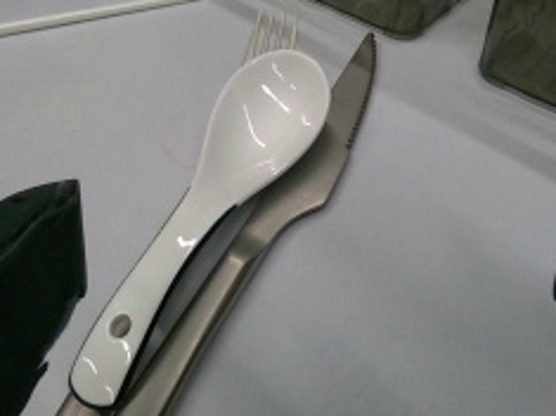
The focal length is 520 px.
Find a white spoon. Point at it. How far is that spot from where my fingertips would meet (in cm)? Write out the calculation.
Where the fingertips would meet: pixel (307, 190), depth ≈ 11.2 cm
White spoon: pixel (268, 114), depth ≈ 18.7 cm
Forward = object depth − fingertip depth = 18.7 − 11.2 = 7.5 cm
Right of the fingertips ≈ -0.8 cm
Down from the fingertips ≈ -2.3 cm
Straight-line distance = √(forward² + right² + down²) = √(7.5² + (-0.8)² + (-2.3)²) = 7.9 cm
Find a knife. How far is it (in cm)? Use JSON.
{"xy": [150, 395], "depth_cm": 13.9}
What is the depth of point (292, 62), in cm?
19.5
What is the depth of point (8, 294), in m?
0.062
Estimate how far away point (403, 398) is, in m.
0.132
